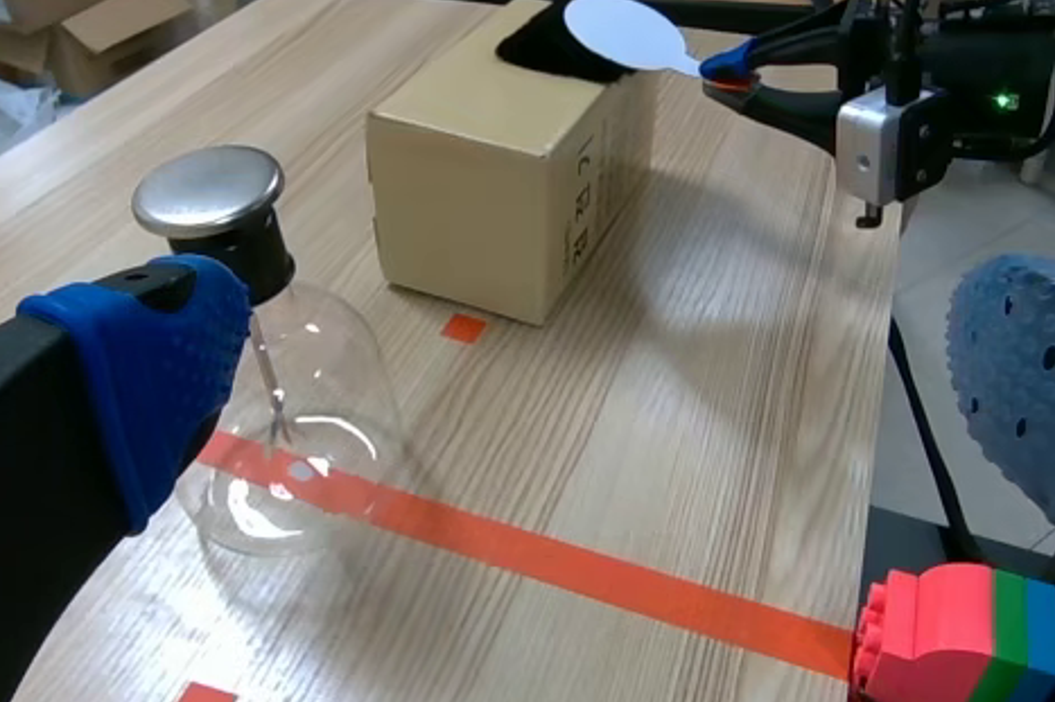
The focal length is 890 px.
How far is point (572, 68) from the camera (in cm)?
46.7
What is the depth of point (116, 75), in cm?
227.8
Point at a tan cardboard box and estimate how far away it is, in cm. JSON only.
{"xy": [504, 168], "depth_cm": 41.6}
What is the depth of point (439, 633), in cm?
33.0
